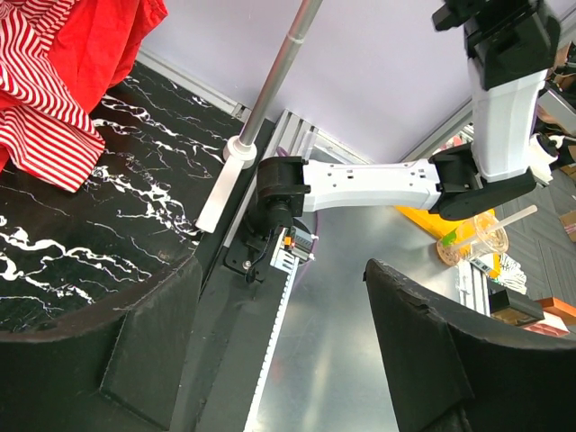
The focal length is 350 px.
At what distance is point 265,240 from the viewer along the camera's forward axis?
1.905ft

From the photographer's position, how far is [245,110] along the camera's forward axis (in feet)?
2.489

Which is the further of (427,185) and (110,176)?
(110,176)

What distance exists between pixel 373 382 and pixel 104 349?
22.25 inches

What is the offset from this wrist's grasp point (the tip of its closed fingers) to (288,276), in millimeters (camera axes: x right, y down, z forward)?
(0, 76, 432)

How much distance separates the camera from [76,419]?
67mm

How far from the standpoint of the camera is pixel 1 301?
39.6 cm

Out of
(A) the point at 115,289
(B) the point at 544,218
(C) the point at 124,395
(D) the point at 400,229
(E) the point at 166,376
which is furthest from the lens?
(B) the point at 544,218

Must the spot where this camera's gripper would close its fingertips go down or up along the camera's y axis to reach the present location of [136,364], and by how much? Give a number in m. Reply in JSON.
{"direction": "down", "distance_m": 0.017}

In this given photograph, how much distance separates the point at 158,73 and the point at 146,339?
0.694 meters

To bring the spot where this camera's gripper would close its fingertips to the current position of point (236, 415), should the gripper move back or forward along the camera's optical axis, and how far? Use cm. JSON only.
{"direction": "forward", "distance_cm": 29.4}

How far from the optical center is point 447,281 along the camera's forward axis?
2.478 feet

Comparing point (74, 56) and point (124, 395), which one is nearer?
point (124, 395)

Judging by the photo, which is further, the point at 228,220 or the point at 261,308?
the point at 228,220

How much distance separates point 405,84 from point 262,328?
0.529 m

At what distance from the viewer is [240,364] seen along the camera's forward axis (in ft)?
1.565

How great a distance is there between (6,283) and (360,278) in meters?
0.524

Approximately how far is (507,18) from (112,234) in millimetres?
508

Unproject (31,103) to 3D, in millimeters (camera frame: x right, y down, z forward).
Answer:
(-312, -140, 421)

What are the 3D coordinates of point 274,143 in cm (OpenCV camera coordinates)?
(-3.1, -15.5, 72.1)

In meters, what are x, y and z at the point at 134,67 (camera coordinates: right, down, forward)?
(-0.290, -0.284, 0.652)

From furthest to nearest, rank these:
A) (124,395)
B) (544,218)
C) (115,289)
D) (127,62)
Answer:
(544,218) → (127,62) → (115,289) → (124,395)

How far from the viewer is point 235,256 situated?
546 mm

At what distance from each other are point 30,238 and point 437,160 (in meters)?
0.550

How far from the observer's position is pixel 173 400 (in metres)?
0.115

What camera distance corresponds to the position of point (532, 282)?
2.435m

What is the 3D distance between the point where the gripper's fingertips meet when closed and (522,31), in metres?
0.292
